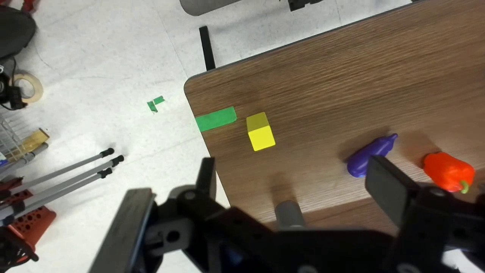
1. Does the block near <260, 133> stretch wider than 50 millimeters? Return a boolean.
False
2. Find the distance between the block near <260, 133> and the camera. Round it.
Roughly 36 centimeters.
